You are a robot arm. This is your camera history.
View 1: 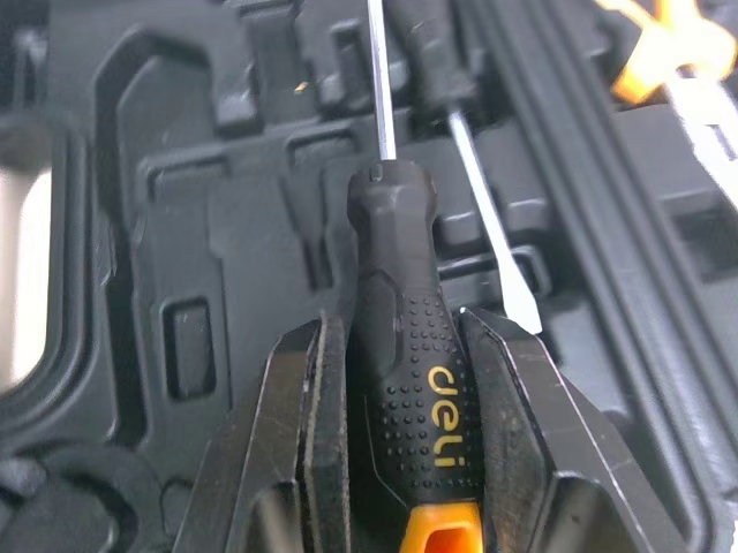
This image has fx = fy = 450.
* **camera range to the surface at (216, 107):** 148 mm
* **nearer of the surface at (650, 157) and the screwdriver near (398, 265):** The screwdriver near (398, 265)
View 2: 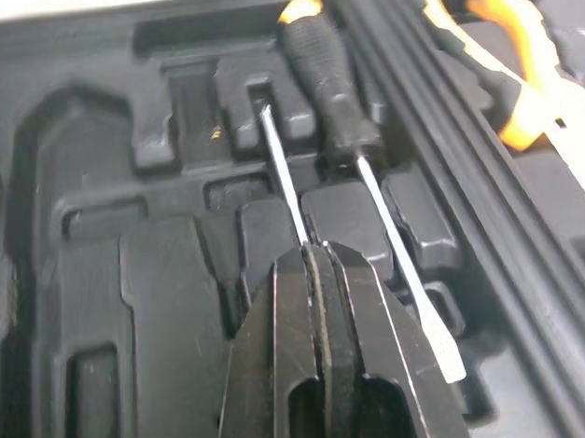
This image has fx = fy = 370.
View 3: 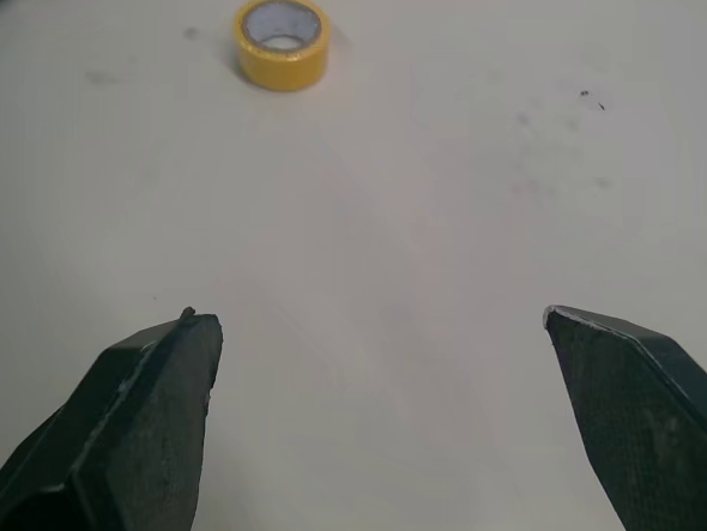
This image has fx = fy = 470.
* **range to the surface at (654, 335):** 72 mm
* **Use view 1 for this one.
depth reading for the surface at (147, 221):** 142 mm
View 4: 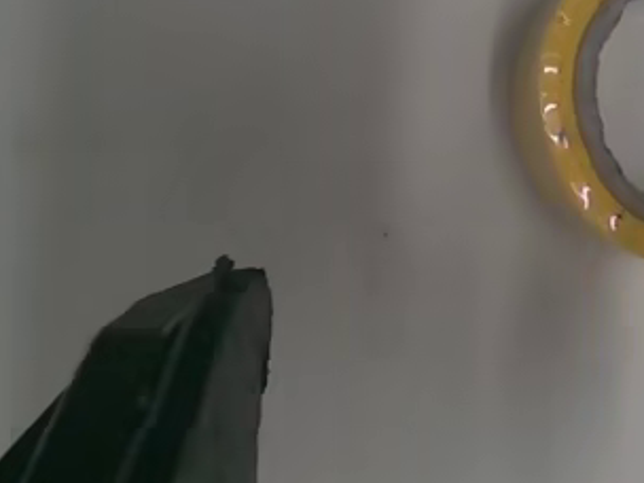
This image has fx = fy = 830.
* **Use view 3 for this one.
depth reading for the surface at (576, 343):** 88 mm
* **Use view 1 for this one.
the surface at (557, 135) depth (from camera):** 132 mm
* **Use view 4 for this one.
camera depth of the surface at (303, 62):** 111 mm
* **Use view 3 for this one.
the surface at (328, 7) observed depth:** 250 mm
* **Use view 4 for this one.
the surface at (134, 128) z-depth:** 111 mm
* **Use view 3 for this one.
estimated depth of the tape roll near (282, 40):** 235 mm
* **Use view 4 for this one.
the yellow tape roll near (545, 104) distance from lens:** 96 mm
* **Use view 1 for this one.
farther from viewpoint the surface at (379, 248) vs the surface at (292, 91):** The surface at (292, 91)
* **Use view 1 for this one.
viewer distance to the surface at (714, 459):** 102 mm
